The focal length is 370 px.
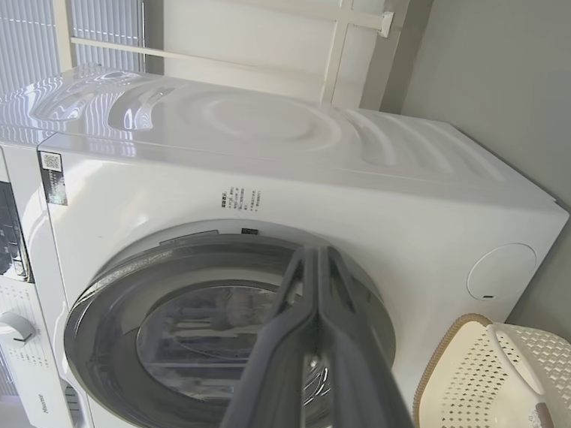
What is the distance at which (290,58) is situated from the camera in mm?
1093

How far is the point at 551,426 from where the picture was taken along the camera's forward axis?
13.29 inches

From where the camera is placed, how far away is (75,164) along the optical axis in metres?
0.379

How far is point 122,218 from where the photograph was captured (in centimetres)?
40.7

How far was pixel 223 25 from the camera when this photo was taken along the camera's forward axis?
3.414 feet

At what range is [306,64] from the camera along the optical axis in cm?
110.5

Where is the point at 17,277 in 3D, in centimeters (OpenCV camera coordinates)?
(-30.8, 7.3, 44.2)

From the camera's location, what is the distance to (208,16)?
1.028m

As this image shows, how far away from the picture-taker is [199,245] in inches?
15.31

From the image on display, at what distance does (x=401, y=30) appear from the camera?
1003 millimetres
